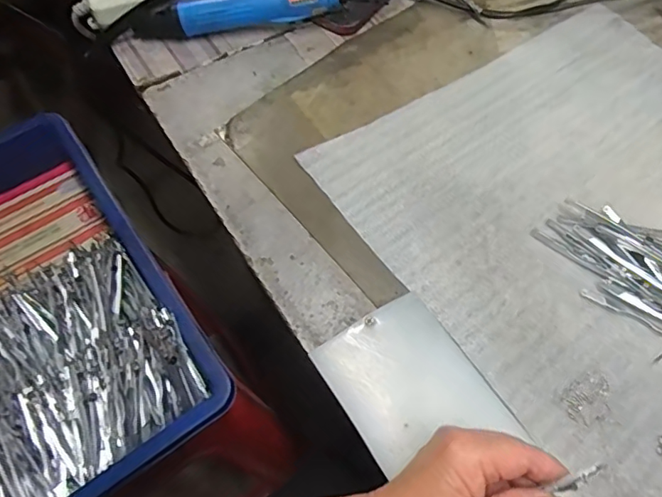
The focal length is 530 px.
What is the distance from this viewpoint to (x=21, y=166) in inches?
26.55

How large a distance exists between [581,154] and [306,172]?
0.26 meters

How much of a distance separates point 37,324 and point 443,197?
406 mm

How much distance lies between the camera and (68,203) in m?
0.68

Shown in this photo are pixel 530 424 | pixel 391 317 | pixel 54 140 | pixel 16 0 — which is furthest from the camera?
pixel 16 0

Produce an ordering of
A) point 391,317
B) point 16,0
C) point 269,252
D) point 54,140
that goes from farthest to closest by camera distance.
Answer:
point 16,0 → point 54,140 → point 269,252 → point 391,317

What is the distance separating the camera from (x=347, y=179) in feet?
1.54

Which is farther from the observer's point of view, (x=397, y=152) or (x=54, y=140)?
(x=54, y=140)

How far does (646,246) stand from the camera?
400 millimetres

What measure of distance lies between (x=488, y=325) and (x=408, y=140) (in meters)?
0.19

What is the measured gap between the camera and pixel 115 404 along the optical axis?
0.50 metres

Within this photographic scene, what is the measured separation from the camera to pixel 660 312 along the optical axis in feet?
1.26

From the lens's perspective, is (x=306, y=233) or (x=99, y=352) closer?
(x=306, y=233)

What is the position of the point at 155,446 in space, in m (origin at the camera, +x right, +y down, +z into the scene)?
(-0.141, 0.162, 0.472)

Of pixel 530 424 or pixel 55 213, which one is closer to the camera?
pixel 530 424

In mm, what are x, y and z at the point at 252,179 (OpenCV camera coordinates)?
(-68, -62, 490)

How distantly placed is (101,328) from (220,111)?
23.3 centimetres

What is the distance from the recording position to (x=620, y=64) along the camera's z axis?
0.52 metres

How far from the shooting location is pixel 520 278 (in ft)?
1.37

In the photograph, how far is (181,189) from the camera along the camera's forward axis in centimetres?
126.1

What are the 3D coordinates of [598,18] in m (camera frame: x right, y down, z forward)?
(0.300, -0.258, 0.550)

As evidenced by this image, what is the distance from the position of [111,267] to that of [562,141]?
45.6 centimetres

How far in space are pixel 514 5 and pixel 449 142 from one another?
0.21 metres
